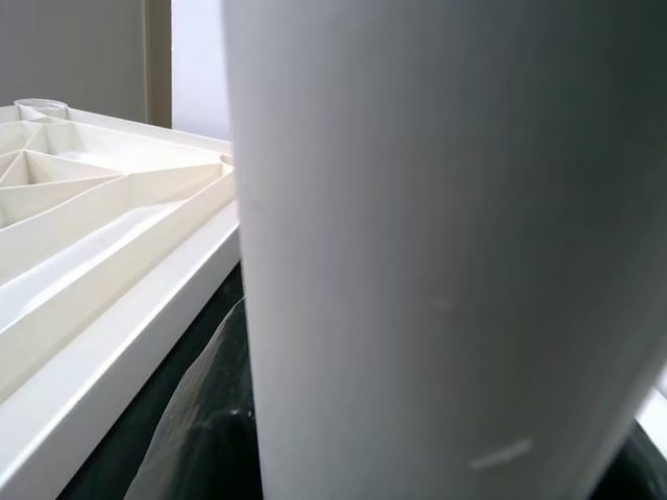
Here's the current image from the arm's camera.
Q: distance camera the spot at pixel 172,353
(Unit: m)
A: The spot at pixel 172,353 sits about 0.216 metres away.
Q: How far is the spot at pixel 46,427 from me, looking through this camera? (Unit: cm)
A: Looks like 15.0 centimetres.
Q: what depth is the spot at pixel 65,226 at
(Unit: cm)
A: 29.8 centimetres.
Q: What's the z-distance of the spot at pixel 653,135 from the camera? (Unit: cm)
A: It's about 4.5 centimetres away.
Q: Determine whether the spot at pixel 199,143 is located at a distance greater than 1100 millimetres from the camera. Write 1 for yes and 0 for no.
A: 0
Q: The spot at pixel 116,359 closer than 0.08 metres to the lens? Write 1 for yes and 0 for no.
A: 0
